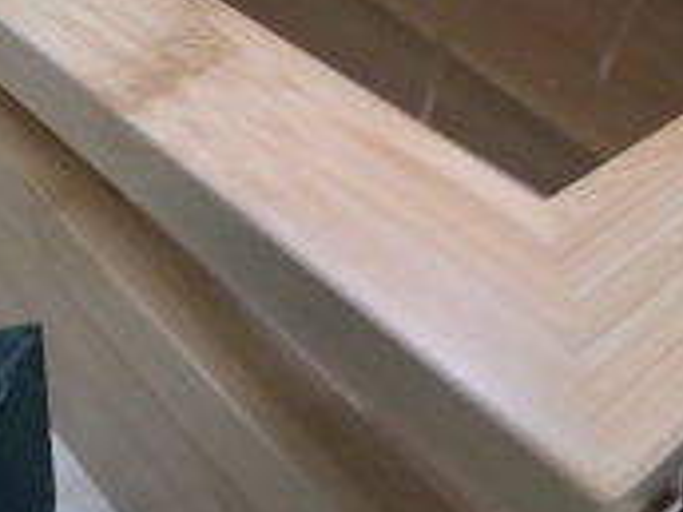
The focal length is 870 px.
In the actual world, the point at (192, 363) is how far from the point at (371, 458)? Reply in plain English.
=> It comes to 2.5 cm.
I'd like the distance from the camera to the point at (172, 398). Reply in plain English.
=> Around 11.5 cm.
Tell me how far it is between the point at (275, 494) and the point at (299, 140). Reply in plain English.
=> Around 4.7 cm, point to point.
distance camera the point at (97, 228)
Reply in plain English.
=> Looks like 9.8 cm.
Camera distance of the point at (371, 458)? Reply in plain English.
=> About 9.5 cm from the camera.
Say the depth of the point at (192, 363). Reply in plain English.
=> Roughly 10.5 cm from the viewpoint.
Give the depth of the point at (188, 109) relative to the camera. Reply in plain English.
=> It's about 7.8 cm away.
